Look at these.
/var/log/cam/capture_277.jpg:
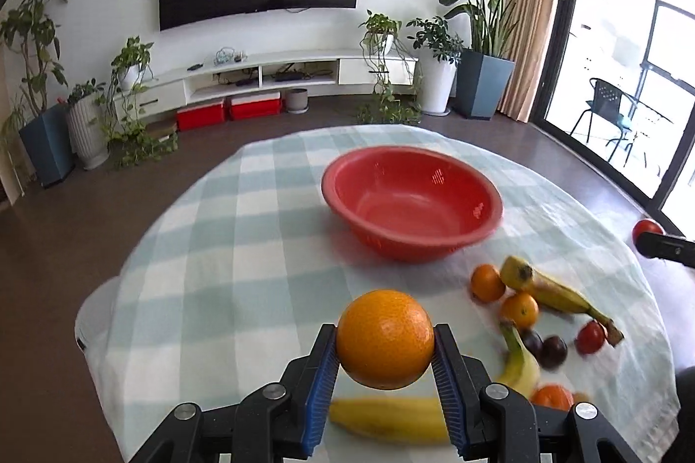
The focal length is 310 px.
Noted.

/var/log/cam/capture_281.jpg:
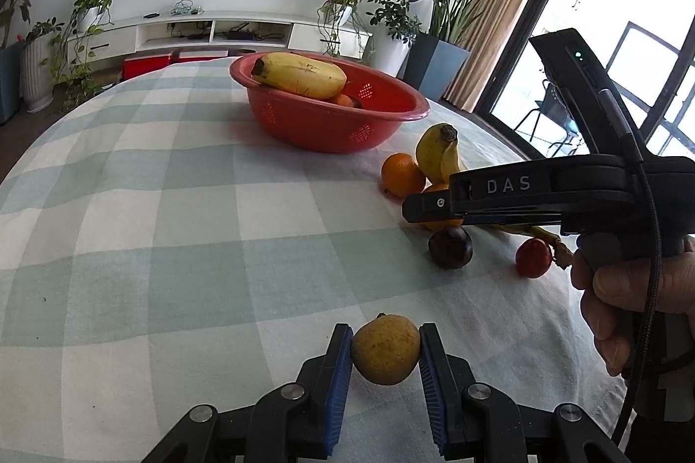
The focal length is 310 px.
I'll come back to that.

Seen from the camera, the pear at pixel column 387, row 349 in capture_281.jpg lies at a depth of 11cm.
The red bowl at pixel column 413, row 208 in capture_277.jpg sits 39cm from the camera.
